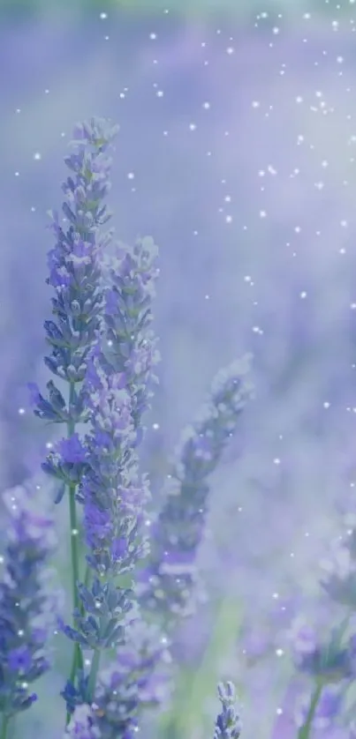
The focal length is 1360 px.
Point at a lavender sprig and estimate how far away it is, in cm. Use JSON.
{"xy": [75, 309], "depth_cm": 29.0}
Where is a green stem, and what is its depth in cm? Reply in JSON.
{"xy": [74, 552], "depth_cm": 29.9}
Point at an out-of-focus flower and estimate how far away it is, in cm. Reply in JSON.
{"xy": [192, 497], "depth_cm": 30.4}
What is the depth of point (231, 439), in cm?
31.1
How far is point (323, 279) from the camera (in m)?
0.32
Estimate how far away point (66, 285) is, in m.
0.29
